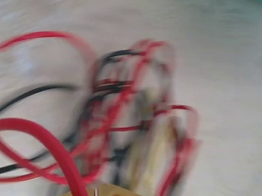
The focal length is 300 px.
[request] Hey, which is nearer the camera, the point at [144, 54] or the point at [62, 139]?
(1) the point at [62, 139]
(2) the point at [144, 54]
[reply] (1)
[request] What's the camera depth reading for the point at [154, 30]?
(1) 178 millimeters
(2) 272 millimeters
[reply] (2)
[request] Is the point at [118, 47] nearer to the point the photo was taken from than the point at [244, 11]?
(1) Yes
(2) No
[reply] (1)
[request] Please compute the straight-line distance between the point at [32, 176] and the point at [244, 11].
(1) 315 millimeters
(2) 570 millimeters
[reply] (1)
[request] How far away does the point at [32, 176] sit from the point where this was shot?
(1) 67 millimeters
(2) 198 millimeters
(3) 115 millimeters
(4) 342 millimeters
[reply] (2)
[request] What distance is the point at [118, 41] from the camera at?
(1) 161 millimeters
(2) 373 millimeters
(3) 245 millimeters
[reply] (3)
